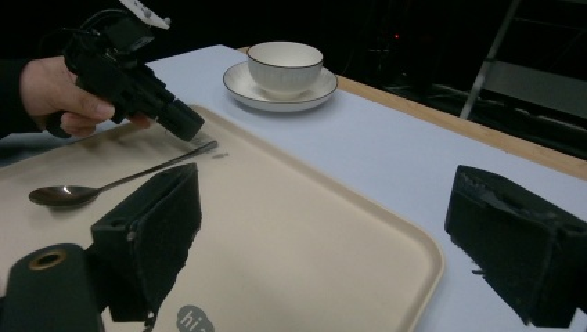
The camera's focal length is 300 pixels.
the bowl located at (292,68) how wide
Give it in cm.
10.1cm, roughly.

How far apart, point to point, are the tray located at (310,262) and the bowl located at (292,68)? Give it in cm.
I'd say 26.6cm.

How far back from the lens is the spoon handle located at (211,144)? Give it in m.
It's about 0.373m away.

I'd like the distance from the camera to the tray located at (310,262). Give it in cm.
Close to 24.9cm.

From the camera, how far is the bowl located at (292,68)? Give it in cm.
Roughly 40.8cm from the viewpoint.

